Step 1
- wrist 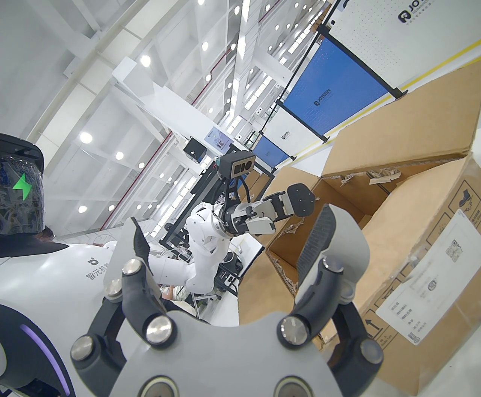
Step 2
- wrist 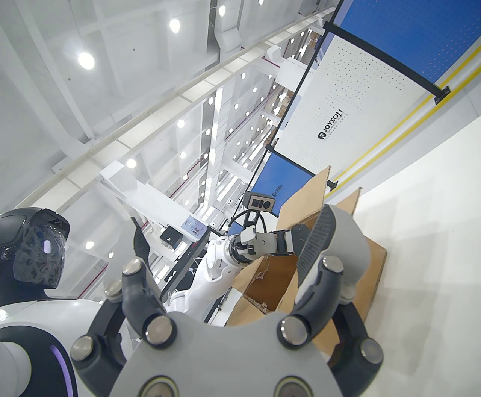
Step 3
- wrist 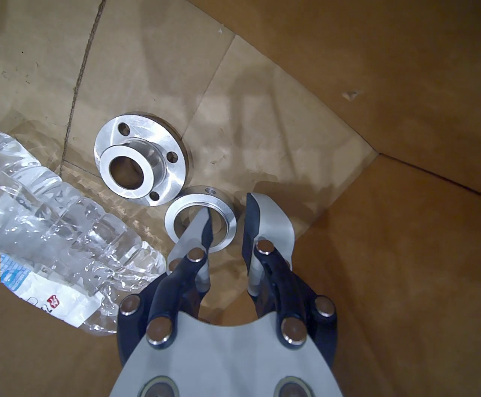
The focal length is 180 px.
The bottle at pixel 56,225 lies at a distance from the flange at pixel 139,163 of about 6 cm.
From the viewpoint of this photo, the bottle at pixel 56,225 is 10 cm away.
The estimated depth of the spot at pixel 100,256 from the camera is 11 cm.
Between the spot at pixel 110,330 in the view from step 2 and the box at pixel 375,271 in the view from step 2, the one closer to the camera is the spot at pixel 110,330 in the view from step 2.
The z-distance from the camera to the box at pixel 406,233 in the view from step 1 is 18 cm.
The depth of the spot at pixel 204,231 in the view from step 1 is 40 cm.
